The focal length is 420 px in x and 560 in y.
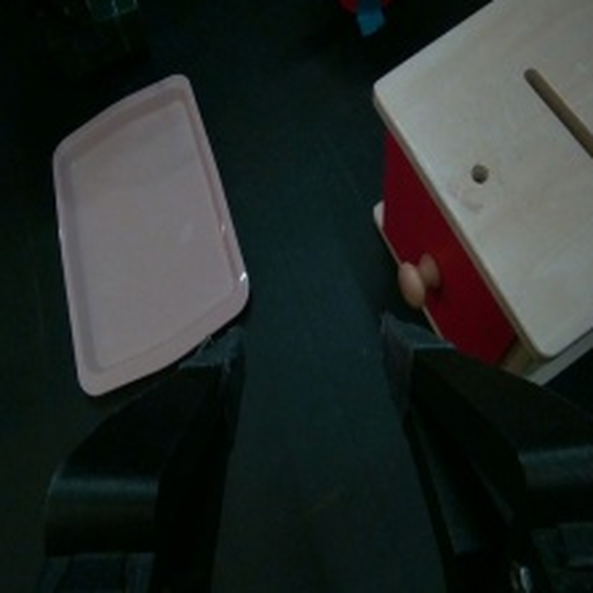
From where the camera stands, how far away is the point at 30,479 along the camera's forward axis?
0.303 meters

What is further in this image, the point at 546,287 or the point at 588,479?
the point at 546,287

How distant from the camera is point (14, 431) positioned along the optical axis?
12.59 inches

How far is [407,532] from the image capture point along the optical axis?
0.252 meters

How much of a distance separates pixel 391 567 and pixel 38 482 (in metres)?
0.250

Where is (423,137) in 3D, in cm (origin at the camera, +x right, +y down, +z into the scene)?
(6.6, -6.2, 21.9)

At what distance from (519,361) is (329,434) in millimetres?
121

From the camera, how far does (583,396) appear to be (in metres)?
0.266

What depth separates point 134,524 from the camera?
0.191 ft

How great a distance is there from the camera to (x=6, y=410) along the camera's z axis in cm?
32.7

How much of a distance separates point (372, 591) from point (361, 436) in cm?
6.8

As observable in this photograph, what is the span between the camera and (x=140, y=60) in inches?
17.11

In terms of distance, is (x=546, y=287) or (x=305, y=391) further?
(x=305, y=391)

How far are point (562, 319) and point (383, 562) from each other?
0.477 feet

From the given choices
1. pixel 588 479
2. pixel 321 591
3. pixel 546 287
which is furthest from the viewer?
pixel 321 591

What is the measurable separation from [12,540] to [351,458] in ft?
0.793

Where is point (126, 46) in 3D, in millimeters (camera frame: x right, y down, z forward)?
(-175, -193, 427)

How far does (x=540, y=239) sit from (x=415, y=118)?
7.7 cm

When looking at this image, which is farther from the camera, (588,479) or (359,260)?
(359,260)

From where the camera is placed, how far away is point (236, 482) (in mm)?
277

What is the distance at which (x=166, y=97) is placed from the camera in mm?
401

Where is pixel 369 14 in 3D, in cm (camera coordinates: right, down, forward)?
(6.7, -19.3, 38.2)

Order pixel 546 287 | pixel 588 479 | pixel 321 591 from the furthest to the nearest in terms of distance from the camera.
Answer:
pixel 321 591 > pixel 546 287 > pixel 588 479
